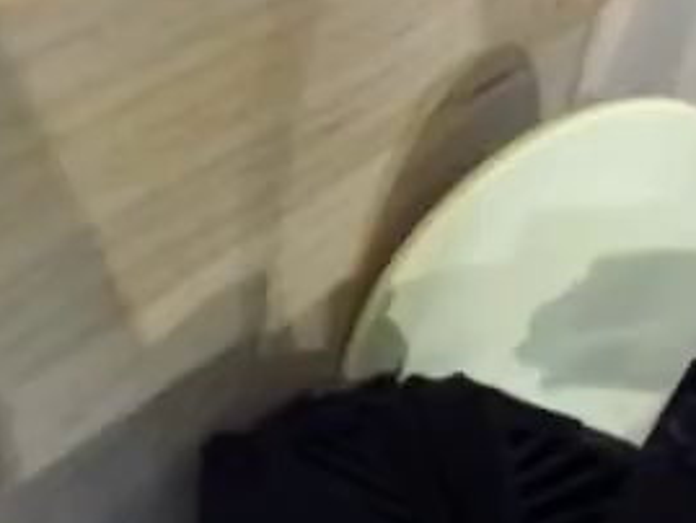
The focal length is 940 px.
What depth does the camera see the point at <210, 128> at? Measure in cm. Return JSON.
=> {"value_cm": 13.1}
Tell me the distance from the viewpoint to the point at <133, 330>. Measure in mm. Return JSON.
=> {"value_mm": 130}
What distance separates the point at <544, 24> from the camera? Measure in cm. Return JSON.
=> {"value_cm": 24.4}
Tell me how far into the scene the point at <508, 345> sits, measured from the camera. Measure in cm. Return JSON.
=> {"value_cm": 21.2}
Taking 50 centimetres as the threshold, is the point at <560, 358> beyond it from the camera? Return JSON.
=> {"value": false}
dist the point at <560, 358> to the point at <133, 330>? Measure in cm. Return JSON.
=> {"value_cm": 12.0}
